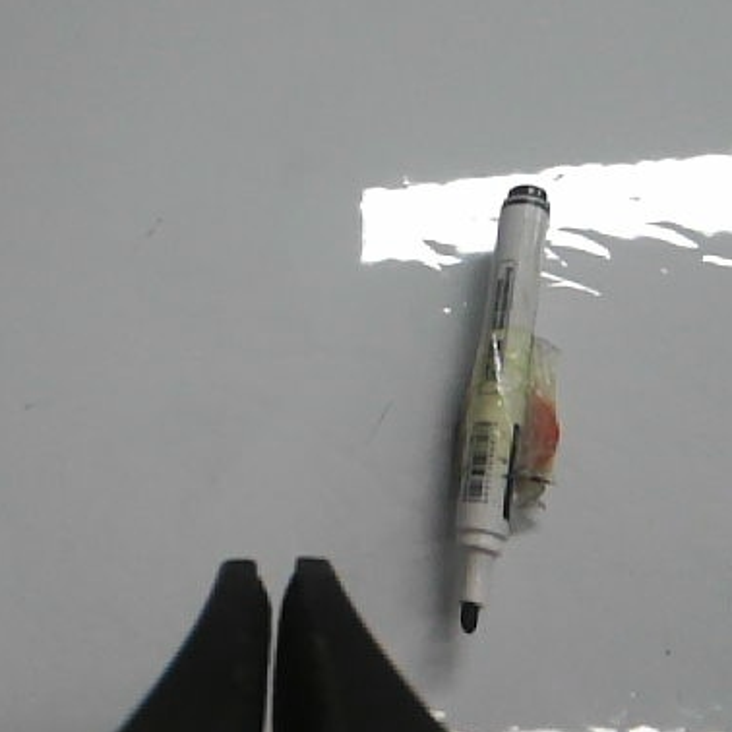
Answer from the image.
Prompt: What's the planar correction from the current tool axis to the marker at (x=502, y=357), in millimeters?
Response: Right: 70 mm, down: 27 mm.

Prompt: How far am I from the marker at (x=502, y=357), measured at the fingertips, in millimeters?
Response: About 182 mm.

